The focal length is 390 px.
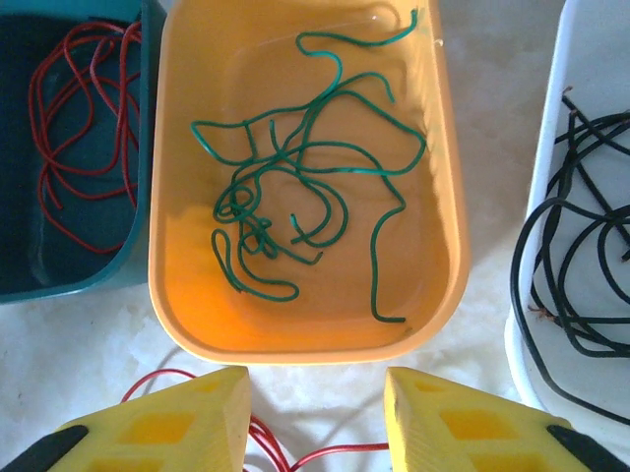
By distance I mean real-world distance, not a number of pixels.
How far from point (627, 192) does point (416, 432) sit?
0.224 meters

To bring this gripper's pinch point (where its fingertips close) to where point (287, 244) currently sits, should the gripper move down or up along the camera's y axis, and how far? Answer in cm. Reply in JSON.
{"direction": "up", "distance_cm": 3.3}

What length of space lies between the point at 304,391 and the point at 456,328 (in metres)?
0.099

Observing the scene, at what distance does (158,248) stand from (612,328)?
0.248 meters

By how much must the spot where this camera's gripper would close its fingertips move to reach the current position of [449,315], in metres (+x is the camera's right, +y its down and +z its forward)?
(0.058, -0.003, 0.075)

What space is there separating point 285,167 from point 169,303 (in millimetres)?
119

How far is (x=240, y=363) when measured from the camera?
0.186 m

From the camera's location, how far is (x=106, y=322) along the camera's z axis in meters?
0.284

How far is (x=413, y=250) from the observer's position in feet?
0.775

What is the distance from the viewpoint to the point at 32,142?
32.7 centimetres

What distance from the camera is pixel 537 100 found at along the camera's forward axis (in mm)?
241

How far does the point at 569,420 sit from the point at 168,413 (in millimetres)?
215

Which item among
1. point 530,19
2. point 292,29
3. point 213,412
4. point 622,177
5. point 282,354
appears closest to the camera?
point 213,412

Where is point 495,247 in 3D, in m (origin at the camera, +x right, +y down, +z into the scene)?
(0.107, 0.004, 0.229)

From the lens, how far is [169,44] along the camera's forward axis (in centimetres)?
24.1

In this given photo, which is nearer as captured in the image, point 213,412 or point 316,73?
point 213,412

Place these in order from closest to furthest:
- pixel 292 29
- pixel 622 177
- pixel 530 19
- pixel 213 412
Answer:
pixel 213 412 → pixel 622 177 → pixel 530 19 → pixel 292 29

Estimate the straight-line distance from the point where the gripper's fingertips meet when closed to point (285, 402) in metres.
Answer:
0.162

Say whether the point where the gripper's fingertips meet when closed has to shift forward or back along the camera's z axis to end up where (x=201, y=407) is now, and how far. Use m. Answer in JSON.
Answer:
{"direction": "back", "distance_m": 0.023}

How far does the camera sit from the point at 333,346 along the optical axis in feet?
0.642

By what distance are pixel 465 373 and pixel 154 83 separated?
0.257 meters

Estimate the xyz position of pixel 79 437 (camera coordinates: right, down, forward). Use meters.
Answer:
(-0.037, 0.031, 0.060)

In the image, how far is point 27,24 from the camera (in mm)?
318

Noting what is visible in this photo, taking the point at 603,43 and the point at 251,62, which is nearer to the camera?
the point at 603,43

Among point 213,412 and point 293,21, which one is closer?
point 213,412

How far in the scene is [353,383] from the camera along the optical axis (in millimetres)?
233

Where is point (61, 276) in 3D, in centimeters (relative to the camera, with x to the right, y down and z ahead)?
(-19.8, 2.9, 29.9)
